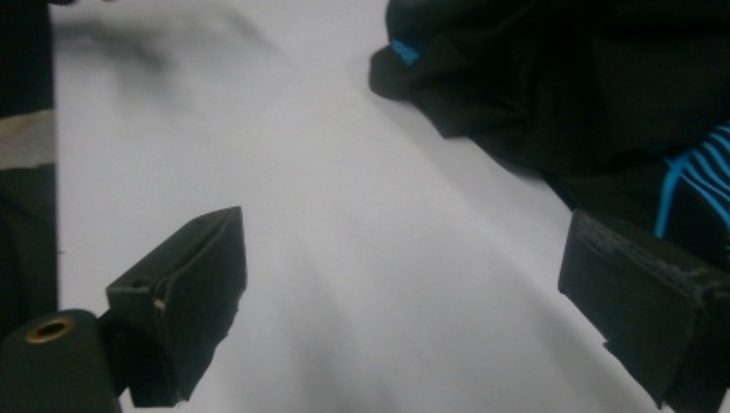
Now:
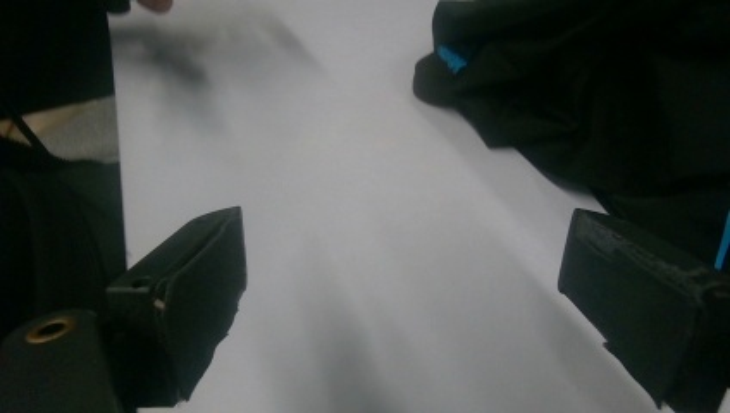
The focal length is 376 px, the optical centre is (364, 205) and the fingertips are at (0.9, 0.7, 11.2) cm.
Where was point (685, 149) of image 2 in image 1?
[622, 127]
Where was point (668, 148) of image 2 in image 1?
[608, 127]
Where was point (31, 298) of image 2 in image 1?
out of view
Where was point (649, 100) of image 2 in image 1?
[589, 82]
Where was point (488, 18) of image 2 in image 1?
[437, 8]
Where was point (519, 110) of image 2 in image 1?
[471, 100]
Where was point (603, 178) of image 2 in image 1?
[551, 161]
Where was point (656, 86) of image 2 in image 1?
[594, 68]
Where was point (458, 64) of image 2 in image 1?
[412, 56]
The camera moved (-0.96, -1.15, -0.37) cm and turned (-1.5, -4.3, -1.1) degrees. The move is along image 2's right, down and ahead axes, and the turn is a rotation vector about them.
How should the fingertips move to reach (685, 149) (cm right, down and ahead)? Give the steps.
Match in image 1: (622, 127)
Lens distortion: small
Without the rotation = (622, 127) rotated by (1.5, 4.3, 1.1) degrees = (669, 117)
Shift in y = 117 − 149 = -32 px
Pixels from centre = 117 − 205 = -88 px
Depth = (focal length × move down − pixels from centre × move ahead) ÷ shift = (376 × (-1.15) − (-88) × (-0.37)) ÷ (-32) = (-432.4 − 32.56) ÷ (-32) = -464.96 ÷ (-32) = 14.5 cm
Right of the camera = (x − centre x) × depth ÷ focal length = (685 − 364) × 14.5 ÷ 376 = 12.4 cm
Down from the camera = (y − centre y) × depth ÷ focal length = (149 − 205) × 14.5 ÷ 376 = -2.2 cm
From the fingertips = (right, down, depth) − fingertips = (12.4, -2.2, 14.5) − (0.9, 0.7, 11.2) = (11.5, -2.9, 3.3) cm
Between the fingers? no
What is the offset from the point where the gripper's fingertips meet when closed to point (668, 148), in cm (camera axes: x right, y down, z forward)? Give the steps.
Match in image 1: (608, 127)
Lens distortion: small
Without the rotation = (608, 127) rotated by (1.5, 4.3, 1.1) degrees = (654, 117)
Shift in y = 117 − 148 = -31 px
Pixels from centre = 117 − 205 = -88 px
Depth = (focal length × move down − pixels from centre × move ahead) ÷ shift = (376 × (-1.15) − (-88) × (-0.37)) ÷ (-31) = (-432.4 − 32.56) ÷ (-31) = -464.96 ÷ (-31) = 15.0 cm
Right of the camera ≈ 12.3 cm
Down from the camera ≈ -2.3 cm
From the fingertips = (right, down, depth) − fingertips = (12.3, -2.3, 15.0) − (0.9, 0.7, 11.2) = (11.4, -3.0, 3.8) cm
Between the fingers? no
